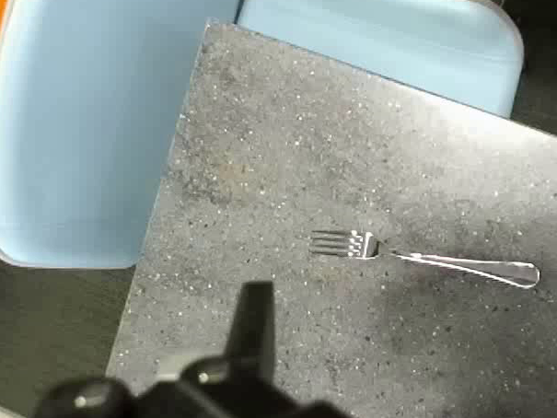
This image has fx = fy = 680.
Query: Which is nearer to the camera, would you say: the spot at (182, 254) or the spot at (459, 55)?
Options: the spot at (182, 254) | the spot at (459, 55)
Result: the spot at (182, 254)
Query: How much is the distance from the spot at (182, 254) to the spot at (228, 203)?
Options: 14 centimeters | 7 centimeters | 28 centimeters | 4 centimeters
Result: 7 centimeters
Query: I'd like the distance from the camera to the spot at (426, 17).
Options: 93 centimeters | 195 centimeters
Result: 93 centimeters
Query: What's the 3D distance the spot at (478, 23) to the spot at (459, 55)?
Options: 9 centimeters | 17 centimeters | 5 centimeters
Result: 5 centimeters
